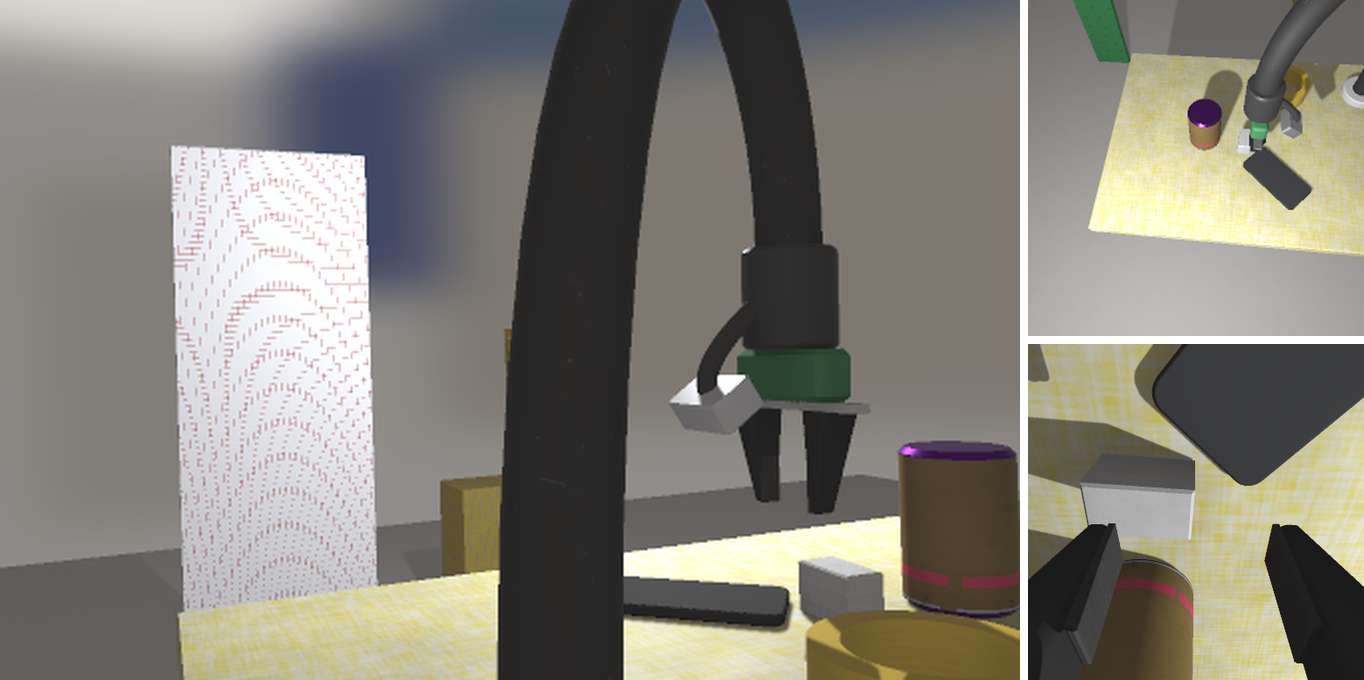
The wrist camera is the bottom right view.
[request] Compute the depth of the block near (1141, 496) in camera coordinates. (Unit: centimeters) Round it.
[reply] 12cm
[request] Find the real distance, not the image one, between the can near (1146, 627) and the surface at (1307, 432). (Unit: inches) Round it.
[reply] 5in
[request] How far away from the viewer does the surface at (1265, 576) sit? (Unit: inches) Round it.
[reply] 8in
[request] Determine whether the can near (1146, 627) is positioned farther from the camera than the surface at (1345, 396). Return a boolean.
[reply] True
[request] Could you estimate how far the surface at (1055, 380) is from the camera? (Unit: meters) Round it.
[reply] 0.12m
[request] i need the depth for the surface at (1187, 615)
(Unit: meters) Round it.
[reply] 0.17m
